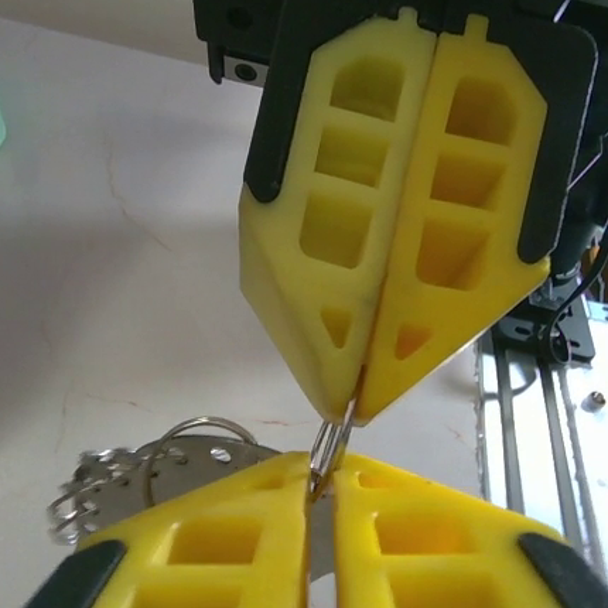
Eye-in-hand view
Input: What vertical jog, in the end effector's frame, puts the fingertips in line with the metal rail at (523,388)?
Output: down: 0.146 meters
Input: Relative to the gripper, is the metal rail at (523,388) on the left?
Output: no
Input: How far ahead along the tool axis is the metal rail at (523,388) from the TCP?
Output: 0.217 meters
